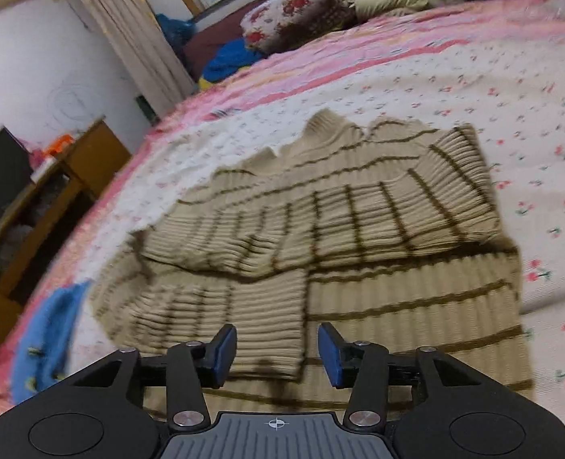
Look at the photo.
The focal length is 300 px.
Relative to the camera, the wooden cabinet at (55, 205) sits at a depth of 1036 millimeters.
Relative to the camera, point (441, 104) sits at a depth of 309 millimeters.
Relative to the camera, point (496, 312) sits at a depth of 122 millimeters.
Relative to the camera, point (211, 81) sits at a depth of 1765 millimeters.
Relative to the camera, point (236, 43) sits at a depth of 1698 millimeters.
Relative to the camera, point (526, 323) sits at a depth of 110 millimeters.
